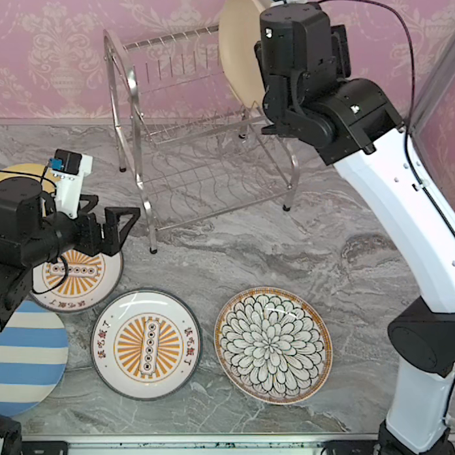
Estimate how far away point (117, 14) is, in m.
1.034
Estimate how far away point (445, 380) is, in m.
0.542
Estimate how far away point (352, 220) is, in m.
1.053
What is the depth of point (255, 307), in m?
0.911
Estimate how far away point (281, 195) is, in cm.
103.5
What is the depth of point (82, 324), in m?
0.903
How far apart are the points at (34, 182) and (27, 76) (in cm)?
62.5
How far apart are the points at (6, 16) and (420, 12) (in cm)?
88.2
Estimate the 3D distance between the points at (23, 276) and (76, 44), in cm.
66.4
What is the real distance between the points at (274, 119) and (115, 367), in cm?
54.4
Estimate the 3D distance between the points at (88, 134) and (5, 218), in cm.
66.6
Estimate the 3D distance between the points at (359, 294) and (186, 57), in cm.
62.4
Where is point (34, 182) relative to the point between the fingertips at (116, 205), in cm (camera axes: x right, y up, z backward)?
-9.2, 4.2, 15.6
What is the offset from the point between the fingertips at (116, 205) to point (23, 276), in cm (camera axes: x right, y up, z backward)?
-9.5, -6.9, 19.5
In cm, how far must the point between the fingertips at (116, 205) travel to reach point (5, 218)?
23.0
